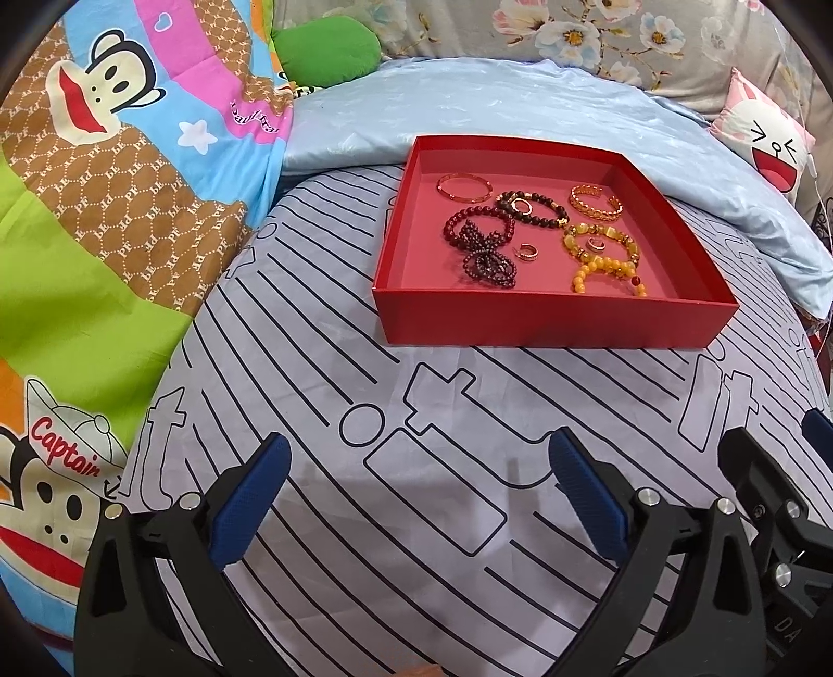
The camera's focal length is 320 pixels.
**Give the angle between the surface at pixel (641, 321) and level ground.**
roughly 89°

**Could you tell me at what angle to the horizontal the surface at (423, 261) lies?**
roughly 1°

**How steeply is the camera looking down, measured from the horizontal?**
roughly 55°

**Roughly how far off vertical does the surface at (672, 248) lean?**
roughly 4°

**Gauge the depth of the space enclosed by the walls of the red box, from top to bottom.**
roughly 49 millimetres

